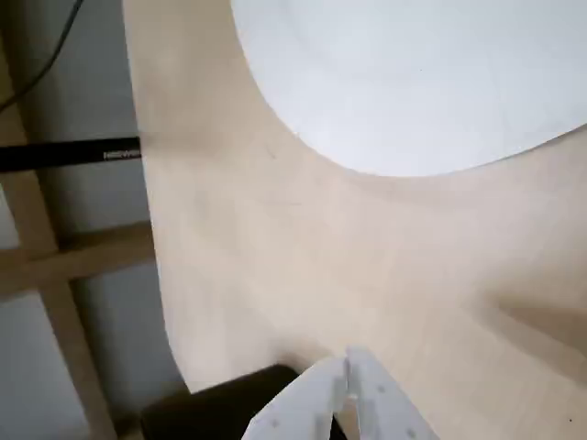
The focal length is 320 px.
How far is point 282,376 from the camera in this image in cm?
19.5

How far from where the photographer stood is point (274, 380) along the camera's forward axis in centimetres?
19.1

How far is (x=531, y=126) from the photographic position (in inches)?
3.00
